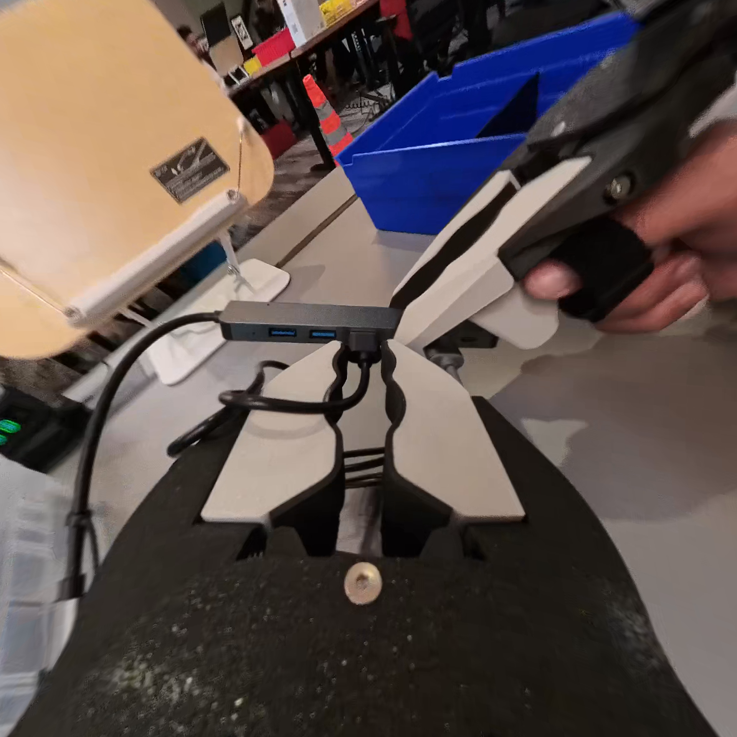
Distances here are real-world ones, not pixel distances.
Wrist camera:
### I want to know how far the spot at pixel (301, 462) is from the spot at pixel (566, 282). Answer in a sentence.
The 3D distance between the spot at pixel (301, 462) and the spot at pixel (566, 282) comes to 11.6 cm.

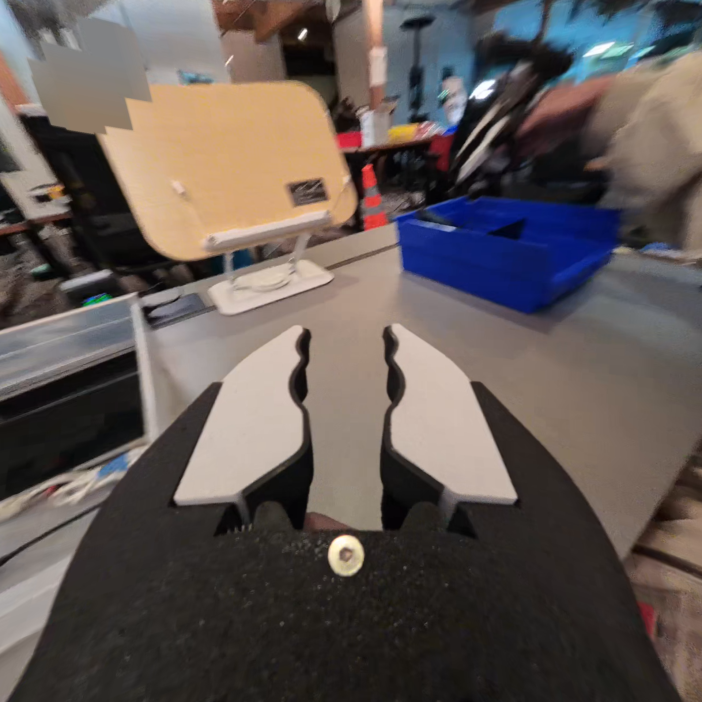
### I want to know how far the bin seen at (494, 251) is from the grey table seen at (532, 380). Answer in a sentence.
The 3D distance between the bin seen at (494, 251) and the grey table seen at (532, 380) comes to 19.7 cm.

